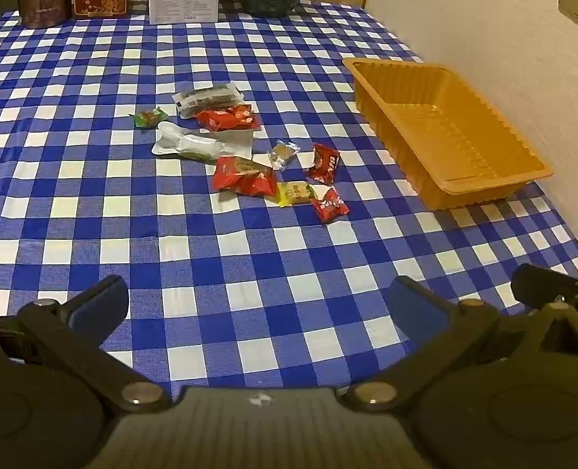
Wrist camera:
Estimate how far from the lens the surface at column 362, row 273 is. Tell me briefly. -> The distance between the lens and the surface at column 362, row 273 is 37.1 centimeters.
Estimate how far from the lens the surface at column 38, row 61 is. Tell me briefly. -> The distance between the lens and the surface at column 38, row 61 is 49.7 centimeters.
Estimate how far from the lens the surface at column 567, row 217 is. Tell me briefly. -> The distance between the lens and the surface at column 567, row 217 is 47.9 centimeters.
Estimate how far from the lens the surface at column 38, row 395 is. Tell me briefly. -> The distance between the lens and the surface at column 38, row 395 is 5.5 centimeters.
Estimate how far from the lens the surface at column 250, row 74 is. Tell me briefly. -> The distance between the lens and the surface at column 250, row 74 is 56.5 centimeters.
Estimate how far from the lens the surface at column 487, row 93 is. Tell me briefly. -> The distance between the lens and the surface at column 487, row 93 is 59.0 centimeters.
